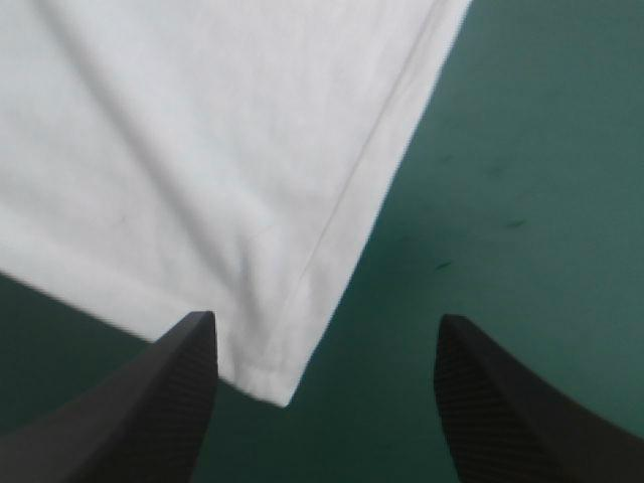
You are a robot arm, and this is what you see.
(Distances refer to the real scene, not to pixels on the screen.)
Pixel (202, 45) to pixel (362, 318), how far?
approx 12.5 cm
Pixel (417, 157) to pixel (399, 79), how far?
approx 3.0 cm
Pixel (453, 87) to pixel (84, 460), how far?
approx 17.1 cm
